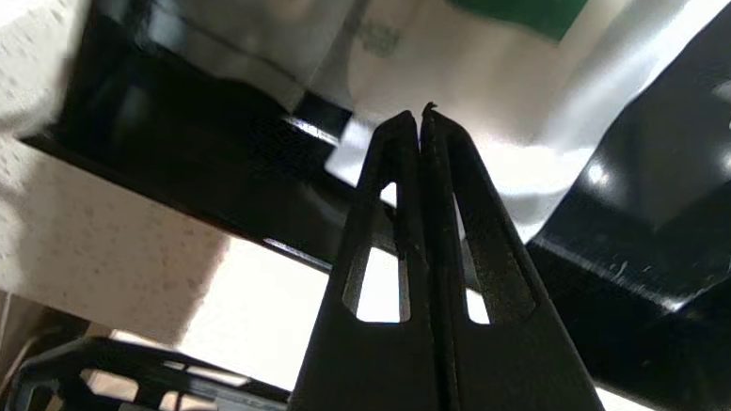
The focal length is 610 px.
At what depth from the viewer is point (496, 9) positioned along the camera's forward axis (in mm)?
133

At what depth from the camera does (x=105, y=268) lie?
0.242m

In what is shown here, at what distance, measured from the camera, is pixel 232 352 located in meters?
0.272

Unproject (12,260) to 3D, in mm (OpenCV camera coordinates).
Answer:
(-140, 22, 243)

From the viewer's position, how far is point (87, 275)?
0.804ft

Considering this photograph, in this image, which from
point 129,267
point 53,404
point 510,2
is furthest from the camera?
point 53,404

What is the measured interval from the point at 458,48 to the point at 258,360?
7.23 inches

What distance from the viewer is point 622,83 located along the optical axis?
0.479 feet

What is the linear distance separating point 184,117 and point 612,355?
14.9cm

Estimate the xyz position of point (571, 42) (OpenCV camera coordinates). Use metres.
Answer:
(0.047, -0.037, 0.136)

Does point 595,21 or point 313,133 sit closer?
point 595,21

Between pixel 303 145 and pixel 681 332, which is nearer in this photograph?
pixel 303 145

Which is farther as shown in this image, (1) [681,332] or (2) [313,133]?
(1) [681,332]

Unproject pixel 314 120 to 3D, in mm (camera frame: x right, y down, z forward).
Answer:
(-14, -24, 171)

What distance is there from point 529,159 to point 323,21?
2.53 inches

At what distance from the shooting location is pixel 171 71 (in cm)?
16.3

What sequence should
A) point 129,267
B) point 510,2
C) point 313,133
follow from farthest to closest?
point 129,267
point 313,133
point 510,2

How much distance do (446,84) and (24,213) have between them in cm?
16.6

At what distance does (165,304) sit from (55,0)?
133mm

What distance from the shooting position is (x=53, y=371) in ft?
1.186

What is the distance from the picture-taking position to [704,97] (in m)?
0.168

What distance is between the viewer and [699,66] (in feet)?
0.531

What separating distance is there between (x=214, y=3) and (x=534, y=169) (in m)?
0.093
